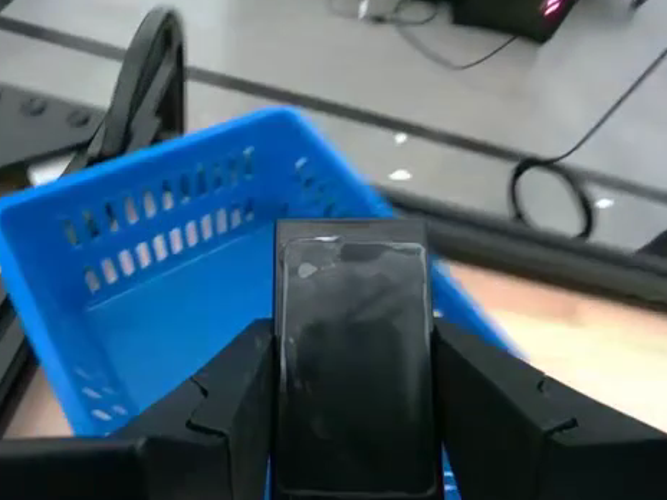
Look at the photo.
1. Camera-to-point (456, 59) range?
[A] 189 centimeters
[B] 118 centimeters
[A] 189 centimeters
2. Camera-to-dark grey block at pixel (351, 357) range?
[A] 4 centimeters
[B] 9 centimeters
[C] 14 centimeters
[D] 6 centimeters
[B] 9 centimeters
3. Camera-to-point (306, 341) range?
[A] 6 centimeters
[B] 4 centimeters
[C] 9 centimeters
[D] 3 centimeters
[C] 9 centimeters
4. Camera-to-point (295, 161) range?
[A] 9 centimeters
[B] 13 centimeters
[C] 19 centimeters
[C] 19 centimeters
